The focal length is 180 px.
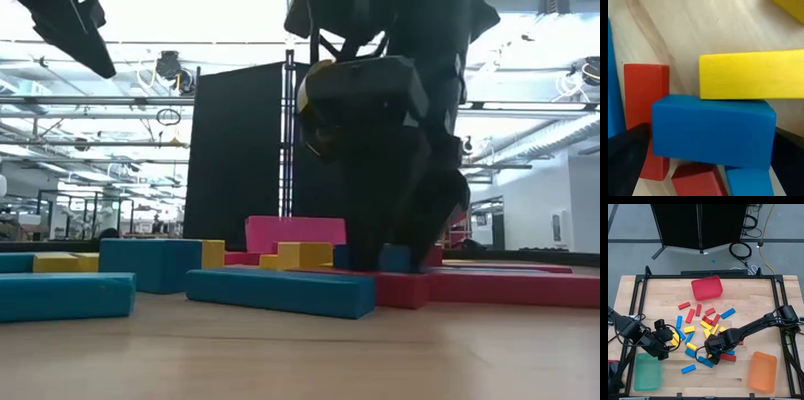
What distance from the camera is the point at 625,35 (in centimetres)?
10.8

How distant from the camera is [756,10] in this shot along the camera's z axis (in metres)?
0.098

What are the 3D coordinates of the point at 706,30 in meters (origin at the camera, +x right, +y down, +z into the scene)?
(0.000, -0.039, 0.103)

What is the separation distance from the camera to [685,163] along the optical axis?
119 mm

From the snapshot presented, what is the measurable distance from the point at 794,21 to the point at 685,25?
6.0cm

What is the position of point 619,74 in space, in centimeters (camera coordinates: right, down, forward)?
(-5.8, -1.6, 11.3)

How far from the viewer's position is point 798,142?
3.27 inches

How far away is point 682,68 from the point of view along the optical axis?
0.356ft

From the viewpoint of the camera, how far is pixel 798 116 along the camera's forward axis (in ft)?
0.350

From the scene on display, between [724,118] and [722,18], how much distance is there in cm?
5.8

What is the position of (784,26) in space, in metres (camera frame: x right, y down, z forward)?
(0.042, -0.039, 0.098)

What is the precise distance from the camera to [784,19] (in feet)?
0.321

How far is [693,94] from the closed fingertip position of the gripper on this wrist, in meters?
0.023

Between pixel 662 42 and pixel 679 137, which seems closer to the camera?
pixel 679 137

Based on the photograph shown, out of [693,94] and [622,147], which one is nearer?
[622,147]

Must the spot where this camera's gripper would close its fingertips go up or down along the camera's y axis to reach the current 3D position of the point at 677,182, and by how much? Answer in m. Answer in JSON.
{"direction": "down", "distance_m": 0.033}

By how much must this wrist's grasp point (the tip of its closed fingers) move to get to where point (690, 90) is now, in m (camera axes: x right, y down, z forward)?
(-0.011, -0.024, 0.001)

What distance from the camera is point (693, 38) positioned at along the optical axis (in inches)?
4.12

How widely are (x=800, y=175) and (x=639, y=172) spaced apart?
76mm

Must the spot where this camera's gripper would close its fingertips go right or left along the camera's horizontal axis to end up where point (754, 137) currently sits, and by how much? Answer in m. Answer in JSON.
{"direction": "right", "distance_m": 0.020}

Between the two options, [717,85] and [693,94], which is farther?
[693,94]

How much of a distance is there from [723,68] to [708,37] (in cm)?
2.8

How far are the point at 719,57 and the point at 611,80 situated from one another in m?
0.071

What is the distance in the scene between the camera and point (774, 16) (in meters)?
0.098

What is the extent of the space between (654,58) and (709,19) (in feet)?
0.132
